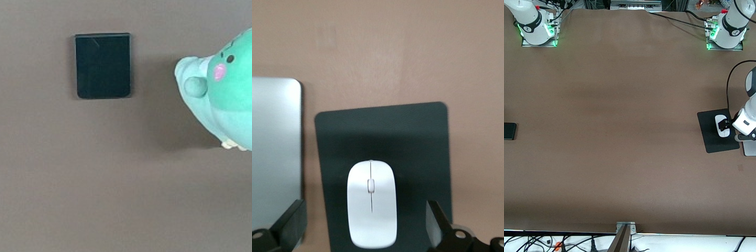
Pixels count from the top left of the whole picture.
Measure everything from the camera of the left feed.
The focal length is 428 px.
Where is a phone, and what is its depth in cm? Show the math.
Position in the image: (102, 66)
Edge pixels: (102, 33), (104, 98)
Apparent size = sqrt((104 - 102)**2 + (98 - 33)**2) = 65 px
Real size ~ 8.6 cm
Distance from the camera = focal length * real size / apparent size = 428 * 8.6 / 65 = 56.6 cm
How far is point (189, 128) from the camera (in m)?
0.584
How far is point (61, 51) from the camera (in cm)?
57.0
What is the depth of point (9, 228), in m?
0.620
